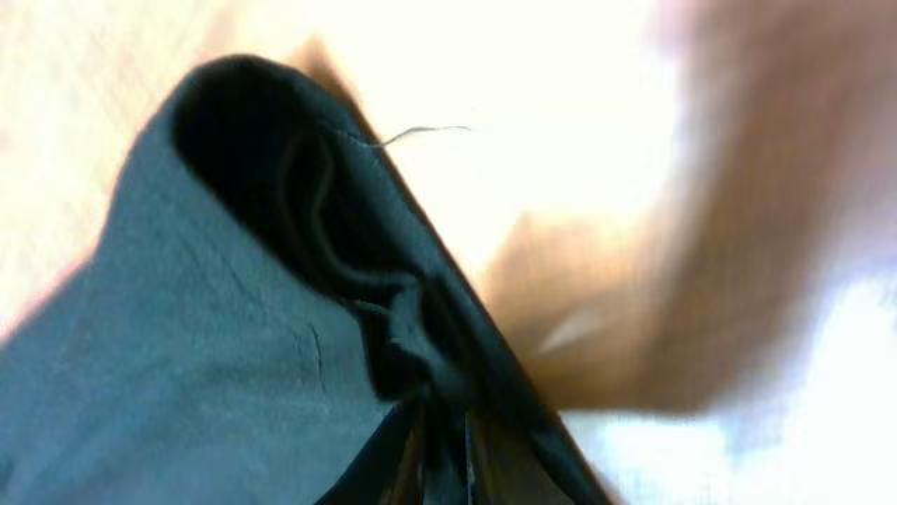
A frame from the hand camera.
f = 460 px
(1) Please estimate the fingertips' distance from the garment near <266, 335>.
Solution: It's 2.6 inches.
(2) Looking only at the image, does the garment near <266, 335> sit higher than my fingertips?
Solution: Yes.
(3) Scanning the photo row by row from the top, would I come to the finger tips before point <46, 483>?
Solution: Yes.
